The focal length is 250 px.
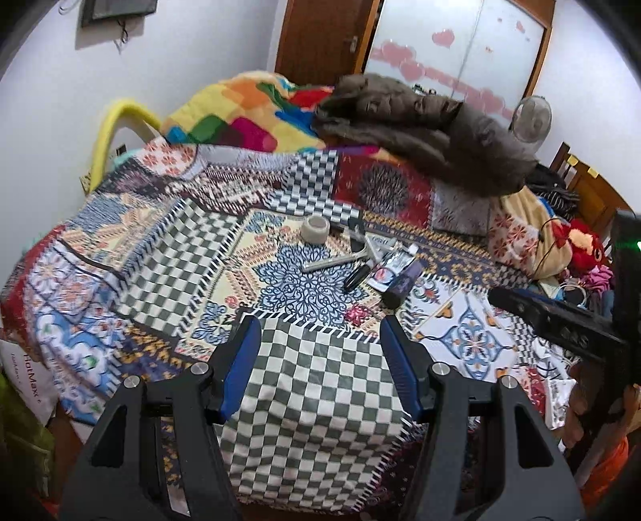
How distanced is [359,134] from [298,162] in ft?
0.511

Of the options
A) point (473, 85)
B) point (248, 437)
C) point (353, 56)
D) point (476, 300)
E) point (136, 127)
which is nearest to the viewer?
point (248, 437)

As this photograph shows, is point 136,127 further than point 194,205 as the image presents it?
Yes

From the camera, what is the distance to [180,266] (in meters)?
0.279

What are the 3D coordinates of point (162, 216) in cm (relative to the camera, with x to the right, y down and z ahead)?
(-22.9, -6.1, 30.0)

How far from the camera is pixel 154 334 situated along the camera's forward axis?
21.1cm

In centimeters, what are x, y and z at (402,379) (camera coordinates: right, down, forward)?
(2.8, 4.1, 7.4)

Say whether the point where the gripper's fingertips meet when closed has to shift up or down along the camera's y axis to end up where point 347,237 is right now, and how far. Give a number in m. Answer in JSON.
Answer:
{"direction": "up", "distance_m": 0.066}

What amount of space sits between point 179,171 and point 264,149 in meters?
0.215

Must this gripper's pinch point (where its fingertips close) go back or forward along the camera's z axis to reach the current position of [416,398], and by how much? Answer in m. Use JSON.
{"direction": "back", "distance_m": 0.071}

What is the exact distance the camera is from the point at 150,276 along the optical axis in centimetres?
25.8

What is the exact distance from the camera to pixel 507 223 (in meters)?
0.445

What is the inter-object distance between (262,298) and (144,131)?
1329mm

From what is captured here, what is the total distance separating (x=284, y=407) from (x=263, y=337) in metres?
0.075

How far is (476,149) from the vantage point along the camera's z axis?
37.1 cm

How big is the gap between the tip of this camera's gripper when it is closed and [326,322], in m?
0.140

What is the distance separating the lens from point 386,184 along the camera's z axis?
480mm

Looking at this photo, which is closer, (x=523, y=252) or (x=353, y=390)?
(x=353, y=390)

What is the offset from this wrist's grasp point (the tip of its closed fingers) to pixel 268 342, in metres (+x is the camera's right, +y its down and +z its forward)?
(-0.053, 0.050, 0.105)

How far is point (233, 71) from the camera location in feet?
5.043

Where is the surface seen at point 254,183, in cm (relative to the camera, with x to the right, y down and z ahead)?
(-14.0, -15.8, 48.9)

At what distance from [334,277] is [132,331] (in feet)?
0.828

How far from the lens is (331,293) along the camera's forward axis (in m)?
0.292

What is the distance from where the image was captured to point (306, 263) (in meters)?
0.307

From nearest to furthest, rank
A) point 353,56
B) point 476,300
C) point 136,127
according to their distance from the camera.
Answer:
point 476,300 < point 136,127 < point 353,56

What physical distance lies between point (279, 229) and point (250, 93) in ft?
1.623

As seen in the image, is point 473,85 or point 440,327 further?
point 473,85
